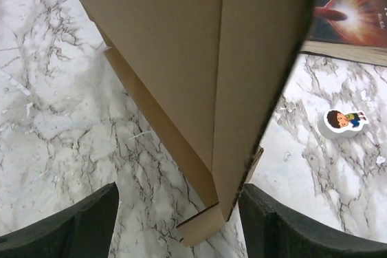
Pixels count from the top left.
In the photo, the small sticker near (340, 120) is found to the right of the gripper.
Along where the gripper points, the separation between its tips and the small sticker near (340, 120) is 5.2 inches.
